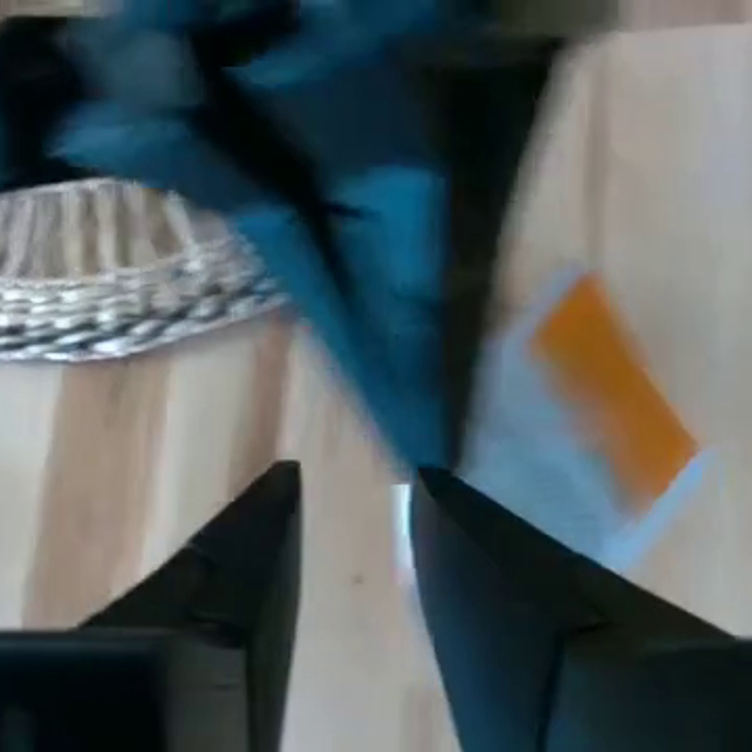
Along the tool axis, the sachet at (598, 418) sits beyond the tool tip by seventy-five millimetres.
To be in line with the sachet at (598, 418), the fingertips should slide seventy-one millimetres right.
